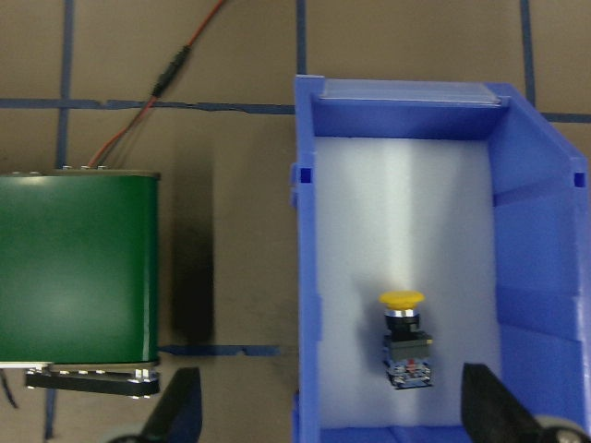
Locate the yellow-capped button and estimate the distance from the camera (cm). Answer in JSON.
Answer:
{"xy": [404, 337], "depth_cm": 36.6}

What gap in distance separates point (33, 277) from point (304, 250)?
228 millimetres

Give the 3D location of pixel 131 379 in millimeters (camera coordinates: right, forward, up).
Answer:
(-132, 342, -126)

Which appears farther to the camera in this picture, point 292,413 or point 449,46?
point 449,46

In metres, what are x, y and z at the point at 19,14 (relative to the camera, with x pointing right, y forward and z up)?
(-0.283, 0.433, 0.211)

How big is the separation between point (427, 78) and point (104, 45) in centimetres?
33.0

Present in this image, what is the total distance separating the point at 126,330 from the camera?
1.132 feet

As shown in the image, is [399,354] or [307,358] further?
[399,354]

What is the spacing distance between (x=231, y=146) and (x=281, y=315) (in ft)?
0.574

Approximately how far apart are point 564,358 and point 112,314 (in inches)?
13.71

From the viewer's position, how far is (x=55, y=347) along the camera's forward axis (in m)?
0.342

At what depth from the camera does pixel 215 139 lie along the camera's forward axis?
43.1 cm

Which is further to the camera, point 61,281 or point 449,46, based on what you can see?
point 449,46

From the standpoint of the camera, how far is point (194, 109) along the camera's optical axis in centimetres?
43.2

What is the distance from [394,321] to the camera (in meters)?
0.368

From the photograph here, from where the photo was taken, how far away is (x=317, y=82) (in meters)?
0.379

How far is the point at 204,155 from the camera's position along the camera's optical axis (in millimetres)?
429

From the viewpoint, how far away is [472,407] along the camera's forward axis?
0.137 metres
